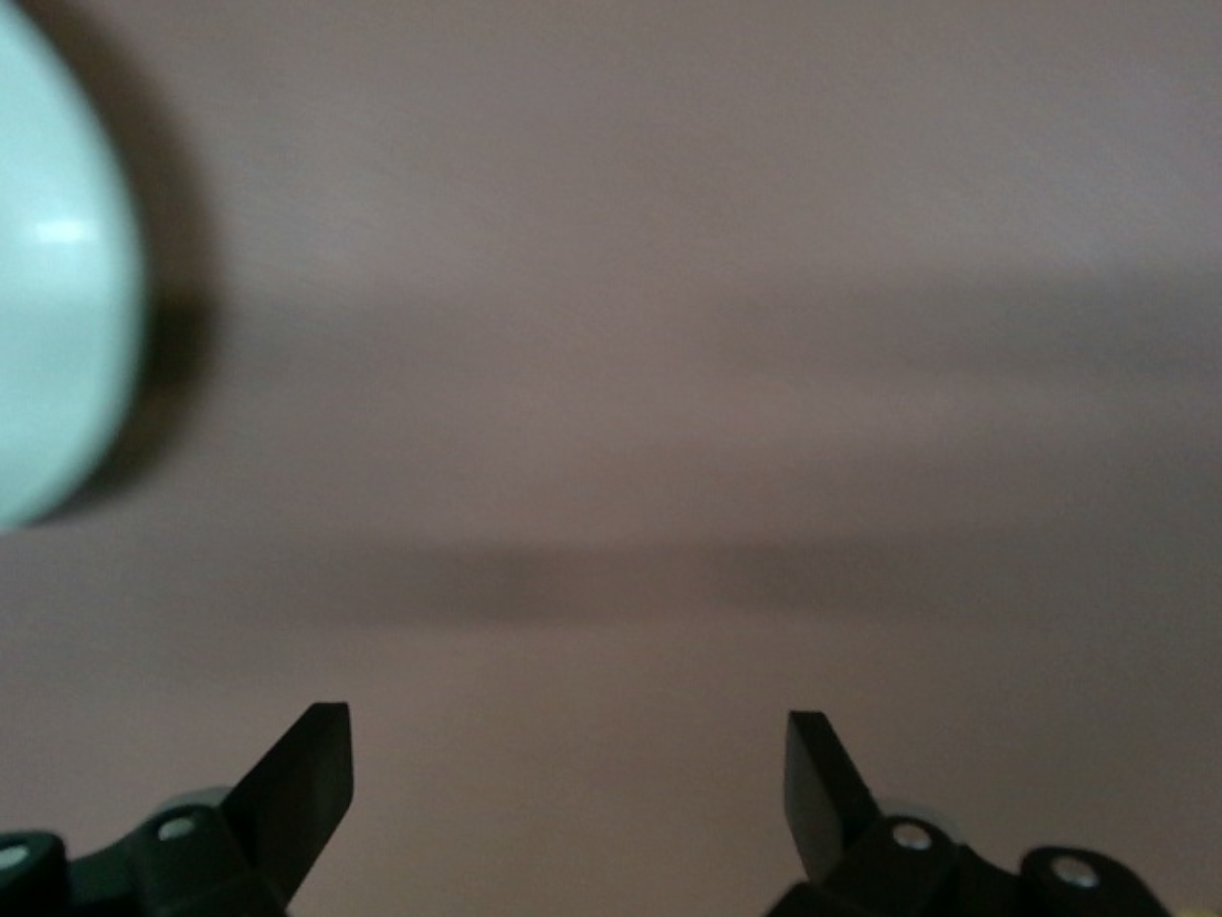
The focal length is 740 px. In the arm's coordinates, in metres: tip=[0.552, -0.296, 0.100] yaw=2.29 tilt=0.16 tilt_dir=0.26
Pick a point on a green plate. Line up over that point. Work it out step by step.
Green plate: at (69, 237)
Where the gripper would land: (608, 573)
Error right in the picture ≈ -0.176 m
Error up in the picture ≈ 0.119 m
Picture right, in the arm's axes = (cos(yaw), sin(yaw)) = (cos(2.29), sin(2.29)) = (-0.659, 0.752)
Picture up, in the arm's axes = (-sin(yaw), cos(yaw)) = (-0.752, -0.659)
Move = error right × picture right + error up × picture up = -0.176 × (-0.659, 0.752) + 0.119 × (-0.752, -0.659) = (0.026, -0.211) m
Target = tip + move = (0.552, -0.296) + (0.026, -0.211) = (0.578, -0.507) m
Length of the move = √(0.026² + (-0.211)²) = 0.213 m
Lined up to begin with (within 0.02 m)? 0.213 ≥ 0.02, so no
